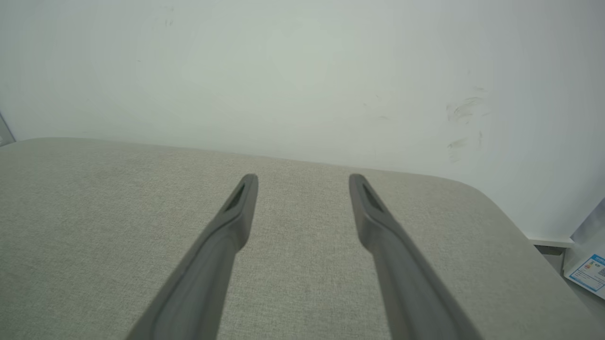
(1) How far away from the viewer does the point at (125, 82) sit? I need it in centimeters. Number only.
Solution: 61.8
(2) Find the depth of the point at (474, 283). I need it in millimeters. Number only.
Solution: 269
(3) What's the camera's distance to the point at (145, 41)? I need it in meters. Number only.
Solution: 0.563
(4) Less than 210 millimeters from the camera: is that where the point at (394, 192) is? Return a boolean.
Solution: false
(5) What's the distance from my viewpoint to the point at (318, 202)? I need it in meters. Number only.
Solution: 0.370
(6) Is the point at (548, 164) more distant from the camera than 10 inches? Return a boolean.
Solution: true
